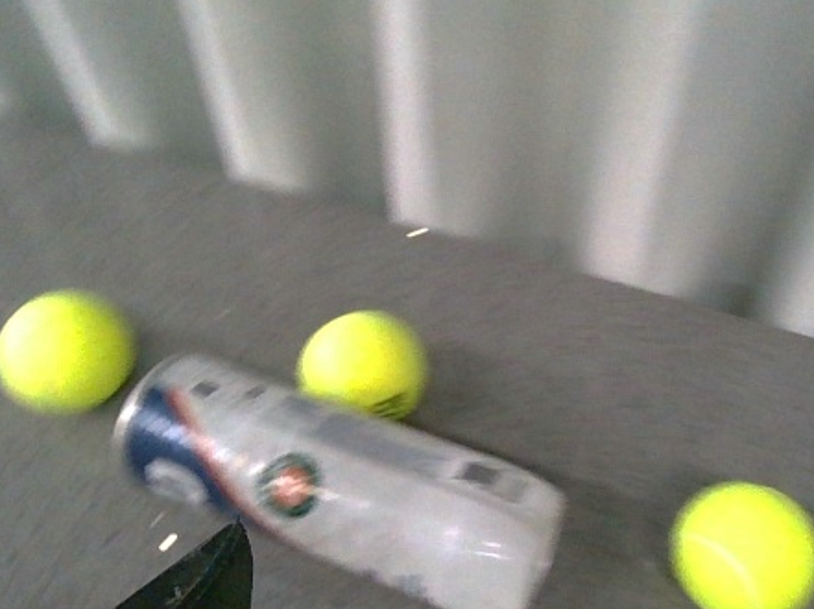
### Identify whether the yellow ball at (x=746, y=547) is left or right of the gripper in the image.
right

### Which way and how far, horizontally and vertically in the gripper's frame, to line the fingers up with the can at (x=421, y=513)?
left 3.7 cm; down 14.1 cm

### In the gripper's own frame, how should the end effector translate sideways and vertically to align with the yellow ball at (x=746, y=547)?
right 11.0 cm; down 16.1 cm

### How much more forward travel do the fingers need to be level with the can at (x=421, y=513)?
17.6 cm

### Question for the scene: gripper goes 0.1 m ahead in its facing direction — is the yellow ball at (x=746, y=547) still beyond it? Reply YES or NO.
YES

